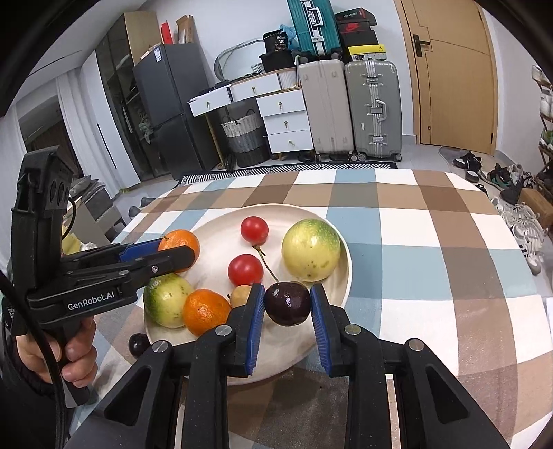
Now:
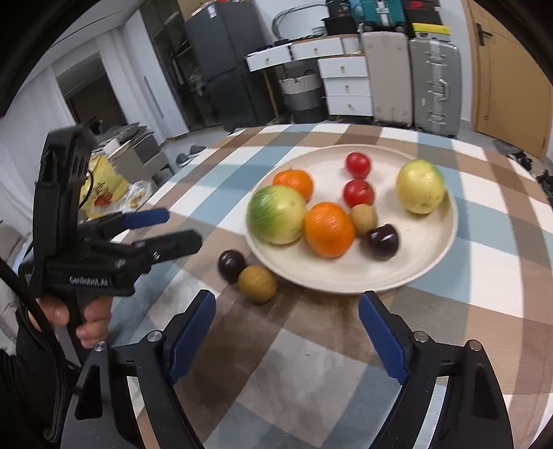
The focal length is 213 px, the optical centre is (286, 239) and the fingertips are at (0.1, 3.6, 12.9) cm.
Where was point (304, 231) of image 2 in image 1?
[185, 318]
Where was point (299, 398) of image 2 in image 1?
out of view
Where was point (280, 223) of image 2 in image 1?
[163, 313]
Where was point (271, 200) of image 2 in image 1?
[152, 292]
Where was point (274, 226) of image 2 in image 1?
[159, 315]
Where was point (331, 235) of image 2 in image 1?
[203, 325]
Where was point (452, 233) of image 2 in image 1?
[344, 298]
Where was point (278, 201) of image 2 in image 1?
[158, 293]
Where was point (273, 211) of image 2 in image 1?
[155, 302]
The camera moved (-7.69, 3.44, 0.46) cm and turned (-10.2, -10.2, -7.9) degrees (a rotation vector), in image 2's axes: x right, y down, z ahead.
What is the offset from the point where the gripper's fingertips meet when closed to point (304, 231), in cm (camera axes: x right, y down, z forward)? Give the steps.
In image 1: (185, 318)
Lens distortion: too large to triangulate
Estimated depth ≈ 17.5 cm
Right of the camera = (x - centre x) · depth / focal length = (304 - 286) · 17.5 / 213 = 1.5 cm
Down from the camera = (y - centre y) · depth / focal length = (231 - 239) · 17.5 / 213 = -0.7 cm
Offset = (right, down, depth) - fingertips = (1.5, -0.7, 17.5) - (0.1, 3.6, 12.9) = (1.4, -4.3, 4.6) cm
Would closing now pinch that exact spot? no
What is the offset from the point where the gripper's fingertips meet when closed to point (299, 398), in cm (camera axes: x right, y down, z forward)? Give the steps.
In image 1: out of view, so can't triangulate
Estimated depth ≈ 11.5 cm
Right of the camera ≈ 0.9 cm
Down from the camera ≈ 10.9 cm
Offset = (right, down, depth) - fingertips = (0.9, 10.9, 11.5) - (0.1, 3.6, 12.9) = (0.8, 7.3, -1.4) cm
Would closing now pinch that exact spot? no
